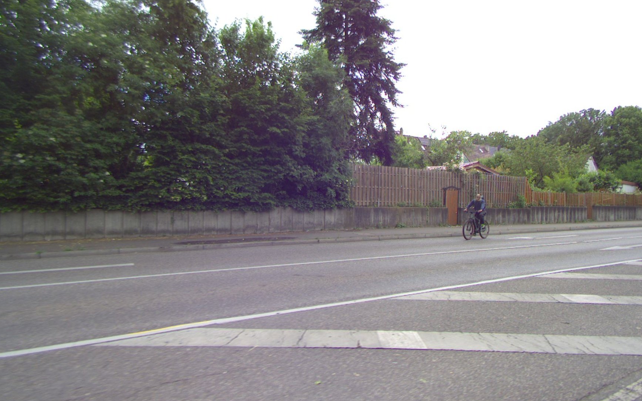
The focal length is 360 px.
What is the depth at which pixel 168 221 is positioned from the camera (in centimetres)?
1217

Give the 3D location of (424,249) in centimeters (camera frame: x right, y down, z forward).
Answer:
(296, 133, 1037)

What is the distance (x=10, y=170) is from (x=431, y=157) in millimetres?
24063

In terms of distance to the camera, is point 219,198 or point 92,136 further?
point 219,198

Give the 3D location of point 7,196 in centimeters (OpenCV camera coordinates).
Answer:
(-867, -11, 1008)

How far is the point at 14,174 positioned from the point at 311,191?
30.4 feet

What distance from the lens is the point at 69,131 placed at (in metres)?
9.93

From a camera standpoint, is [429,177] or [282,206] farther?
[429,177]

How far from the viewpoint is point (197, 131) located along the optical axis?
12.1 m

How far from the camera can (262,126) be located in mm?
13219

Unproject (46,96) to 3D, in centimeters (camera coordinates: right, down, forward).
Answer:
(-738, -268, 977)

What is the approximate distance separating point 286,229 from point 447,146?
1774 centimetres

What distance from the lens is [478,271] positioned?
7.32 metres

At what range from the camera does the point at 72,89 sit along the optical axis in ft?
40.7

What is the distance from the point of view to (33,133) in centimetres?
944

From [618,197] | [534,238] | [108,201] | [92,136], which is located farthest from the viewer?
[618,197]

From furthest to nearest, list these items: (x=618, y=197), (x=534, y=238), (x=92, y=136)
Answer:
(x=618, y=197)
(x=534, y=238)
(x=92, y=136)

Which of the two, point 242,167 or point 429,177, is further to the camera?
point 429,177

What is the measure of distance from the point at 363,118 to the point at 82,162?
36.8 ft

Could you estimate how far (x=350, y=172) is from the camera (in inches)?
629

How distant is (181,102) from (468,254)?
31.0 ft

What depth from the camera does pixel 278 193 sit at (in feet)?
47.3

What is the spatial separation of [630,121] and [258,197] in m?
90.7
